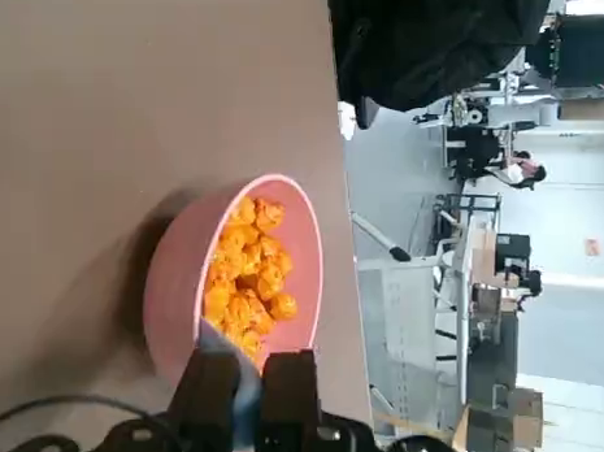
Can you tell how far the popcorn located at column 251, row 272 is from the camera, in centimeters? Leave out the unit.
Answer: 29.1
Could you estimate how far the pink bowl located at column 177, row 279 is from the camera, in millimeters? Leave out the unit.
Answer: 220
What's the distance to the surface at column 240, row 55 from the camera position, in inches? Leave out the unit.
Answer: 13.1
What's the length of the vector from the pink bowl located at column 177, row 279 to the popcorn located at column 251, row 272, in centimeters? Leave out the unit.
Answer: 7.5
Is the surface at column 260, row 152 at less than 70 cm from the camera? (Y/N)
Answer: Y
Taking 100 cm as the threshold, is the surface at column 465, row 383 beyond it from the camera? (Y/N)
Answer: Y
